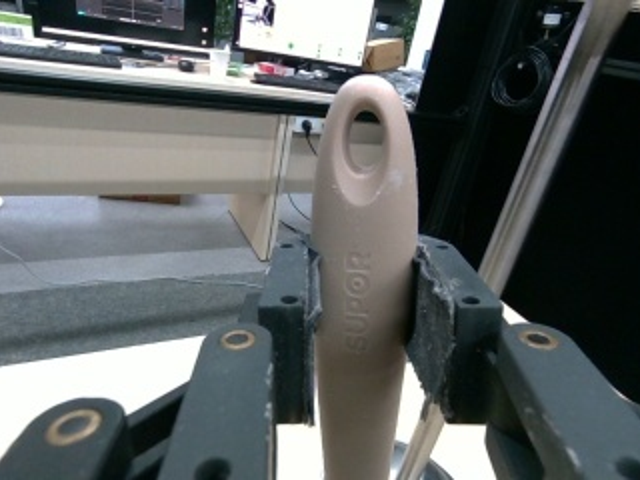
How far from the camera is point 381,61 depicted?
2.144 meters

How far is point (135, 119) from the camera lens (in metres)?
1.489

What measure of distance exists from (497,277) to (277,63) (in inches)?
72.34

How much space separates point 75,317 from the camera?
4.938 feet

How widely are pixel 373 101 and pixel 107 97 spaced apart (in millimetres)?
1022

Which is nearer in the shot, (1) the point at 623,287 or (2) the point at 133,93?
(2) the point at 133,93

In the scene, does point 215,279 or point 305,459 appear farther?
point 215,279

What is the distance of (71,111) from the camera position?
4.594 feet

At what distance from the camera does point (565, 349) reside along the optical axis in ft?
0.217

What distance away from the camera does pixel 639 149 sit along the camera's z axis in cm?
108.6

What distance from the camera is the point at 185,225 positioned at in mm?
2203

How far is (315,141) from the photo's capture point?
1.785m

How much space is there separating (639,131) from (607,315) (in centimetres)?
49.0

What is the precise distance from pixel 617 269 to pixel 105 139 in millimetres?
1616

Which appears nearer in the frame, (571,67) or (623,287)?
(571,67)

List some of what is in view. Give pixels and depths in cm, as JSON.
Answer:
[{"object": "handle", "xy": [363, 261], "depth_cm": 9.2}]

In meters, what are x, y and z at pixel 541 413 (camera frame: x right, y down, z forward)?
(0.028, 0.022, 0.054)

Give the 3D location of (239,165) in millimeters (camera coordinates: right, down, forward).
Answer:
(-321, -297, 1728)
